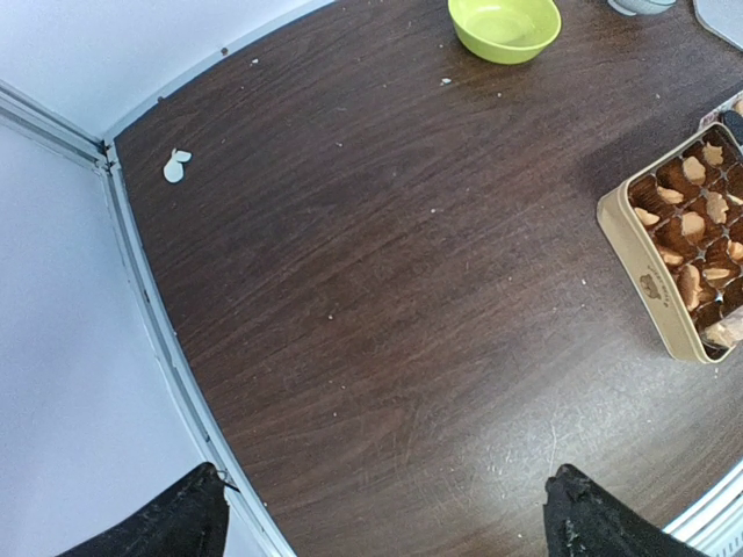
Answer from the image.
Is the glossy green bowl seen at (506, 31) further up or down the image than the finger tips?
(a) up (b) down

a

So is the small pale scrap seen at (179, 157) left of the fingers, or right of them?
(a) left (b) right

a

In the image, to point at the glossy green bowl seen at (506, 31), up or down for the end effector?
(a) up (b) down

a

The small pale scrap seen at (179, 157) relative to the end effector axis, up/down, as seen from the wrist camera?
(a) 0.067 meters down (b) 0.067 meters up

b

